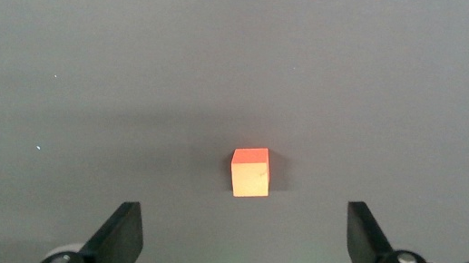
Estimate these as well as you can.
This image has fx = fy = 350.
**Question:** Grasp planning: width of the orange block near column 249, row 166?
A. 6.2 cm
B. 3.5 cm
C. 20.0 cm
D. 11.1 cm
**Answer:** A

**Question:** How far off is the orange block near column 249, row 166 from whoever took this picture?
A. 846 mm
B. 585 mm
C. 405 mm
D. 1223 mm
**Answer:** B

